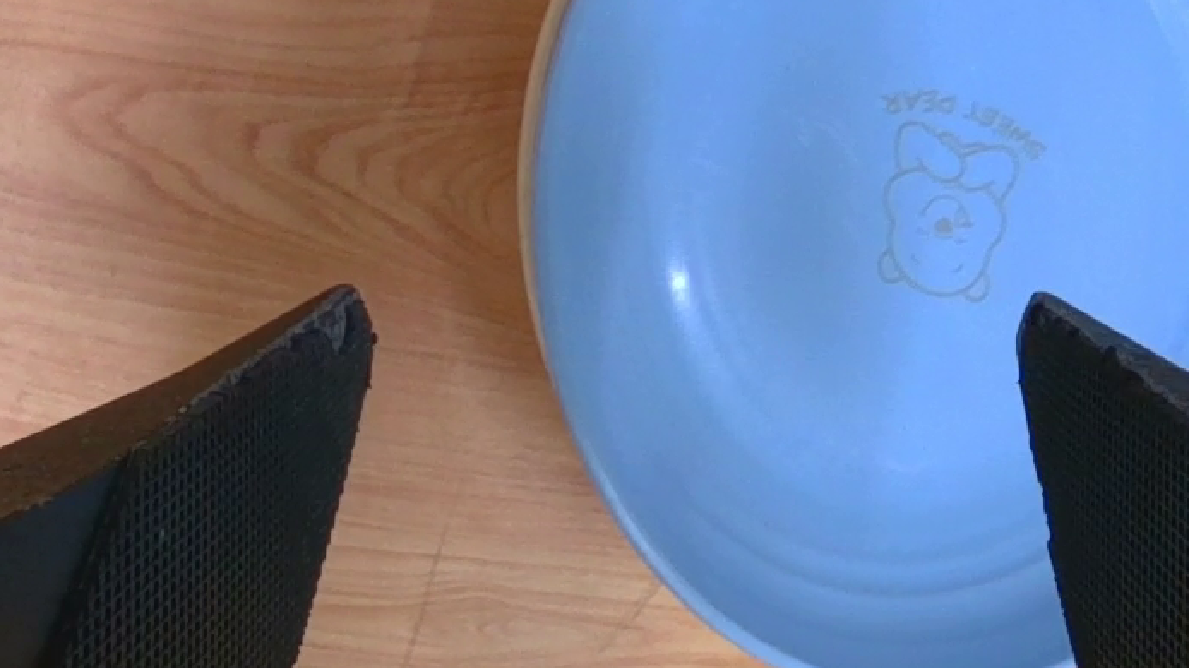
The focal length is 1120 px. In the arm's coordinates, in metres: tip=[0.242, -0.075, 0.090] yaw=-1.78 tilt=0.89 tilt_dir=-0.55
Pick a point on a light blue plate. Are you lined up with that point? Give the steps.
Light blue plate: at (924, 9)
Going straight down, the gripper lands at: (584, 265)
Gap right in the image ≈ 0.076 m
Gap up in the image ≈ 0.049 m
Image right, in the arm's axes = (cos(yaw), sin(yaw)) = (cos(-1.78), sin(-1.78)) = (-0.208, -0.978)
Image up, in the arm's axes = (-sin(yaw), cos(yaw)) = (0.978, -0.208)
Move = gap right · image right + gap up · image up = 0.076 · (-0.208, -0.978) + 0.049 · (0.978, -0.208) = (0.032, -0.085) m
New position = tip + move = (0.242, -0.075) + (0.032, -0.085) = (0.274, -0.160) m
Distance to move = √(0.032² + (-0.085)²) = 0.091 m
Lined up (within 0.02 m)? 0.091 ≥ 0.02, so no
